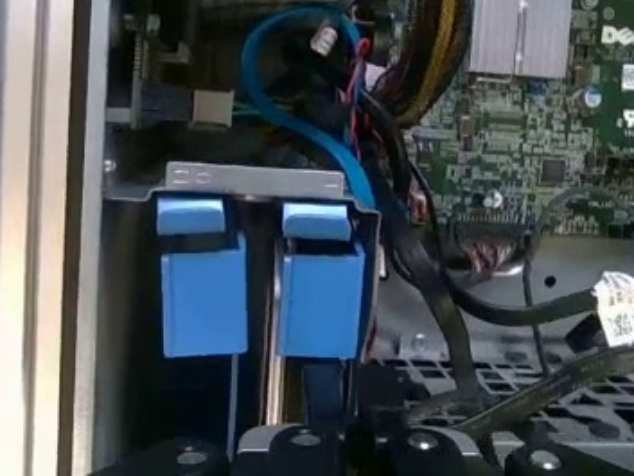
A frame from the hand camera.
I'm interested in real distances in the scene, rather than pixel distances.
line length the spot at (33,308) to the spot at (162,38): 18 cm
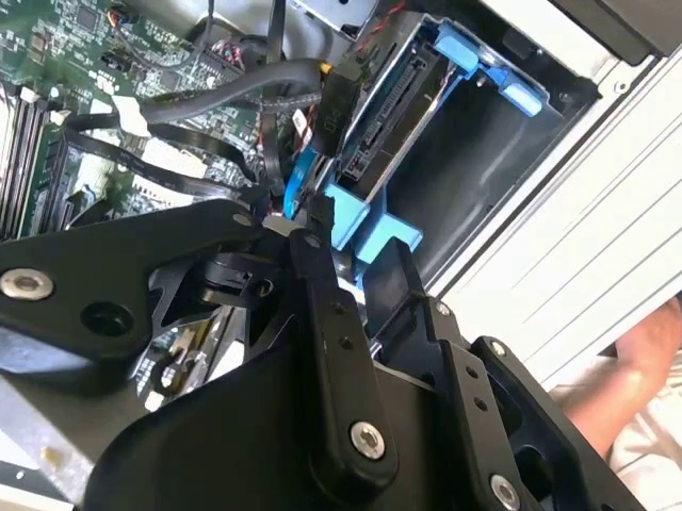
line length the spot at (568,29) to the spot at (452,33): 4 cm
